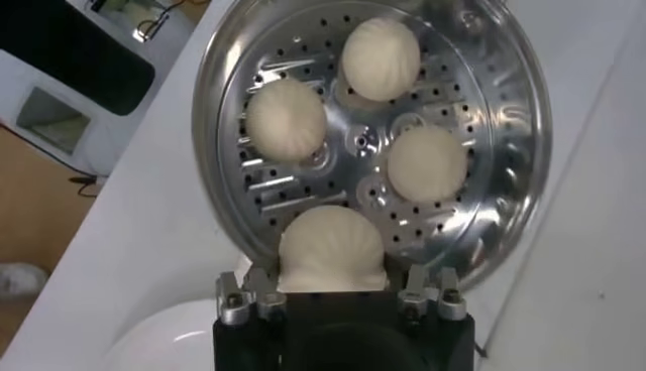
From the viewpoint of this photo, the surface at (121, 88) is 87.2 centimetres away.
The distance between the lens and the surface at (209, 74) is 26.3 centimetres.
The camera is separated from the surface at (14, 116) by 89.6 centimetres.
